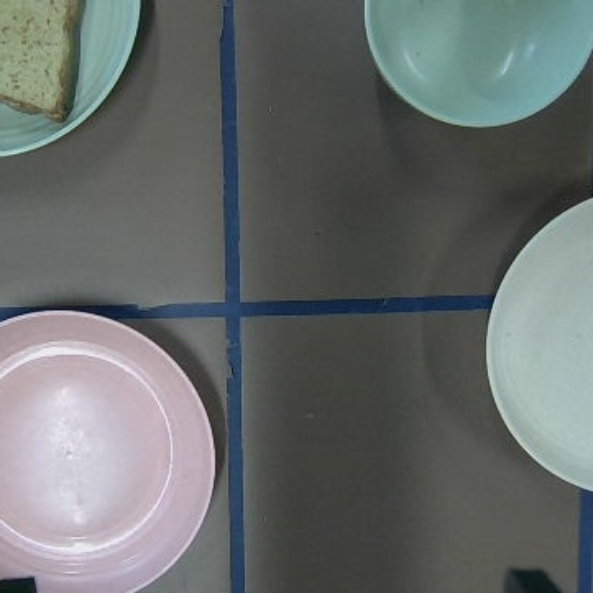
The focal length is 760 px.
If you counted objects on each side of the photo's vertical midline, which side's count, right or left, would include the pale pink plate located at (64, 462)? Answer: left
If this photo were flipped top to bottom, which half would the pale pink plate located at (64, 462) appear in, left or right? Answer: left
